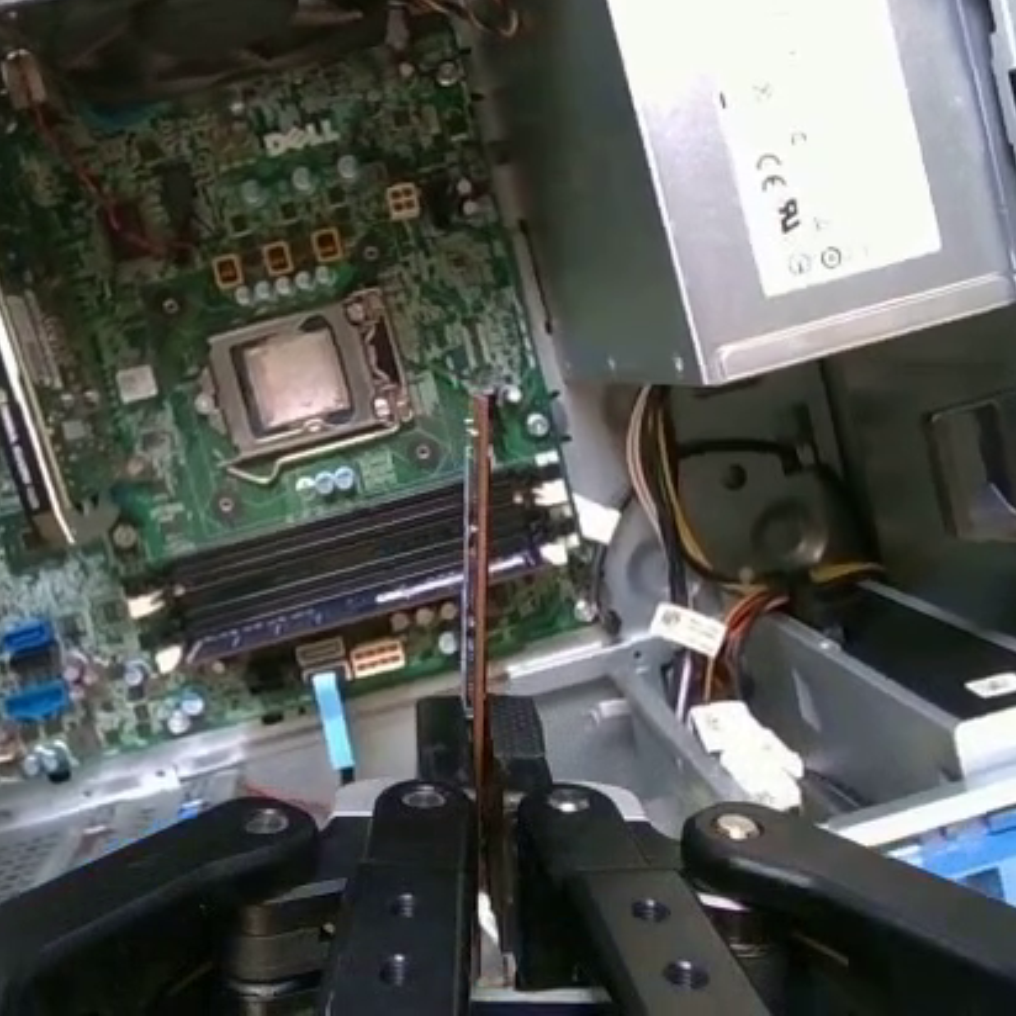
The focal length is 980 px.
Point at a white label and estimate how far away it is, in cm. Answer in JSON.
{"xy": [676, 622], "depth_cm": 34.5}
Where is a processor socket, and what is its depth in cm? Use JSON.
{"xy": [309, 381], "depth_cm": 35.4}
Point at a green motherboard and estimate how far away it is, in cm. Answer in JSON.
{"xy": [250, 282], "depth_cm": 35.5}
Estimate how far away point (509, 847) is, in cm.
12.3
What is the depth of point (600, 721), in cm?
38.6
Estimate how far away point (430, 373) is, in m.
0.360
